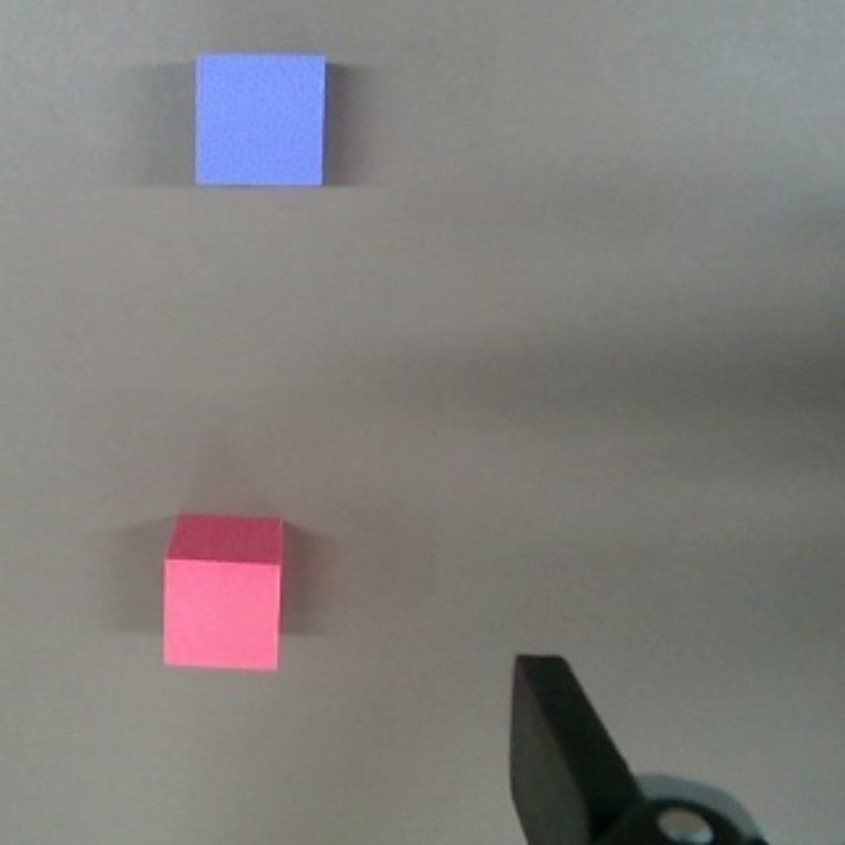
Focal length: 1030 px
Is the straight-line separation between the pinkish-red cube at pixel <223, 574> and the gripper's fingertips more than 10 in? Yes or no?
yes

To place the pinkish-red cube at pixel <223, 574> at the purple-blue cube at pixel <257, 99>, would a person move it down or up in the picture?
up

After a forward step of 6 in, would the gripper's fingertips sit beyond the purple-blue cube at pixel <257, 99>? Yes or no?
no

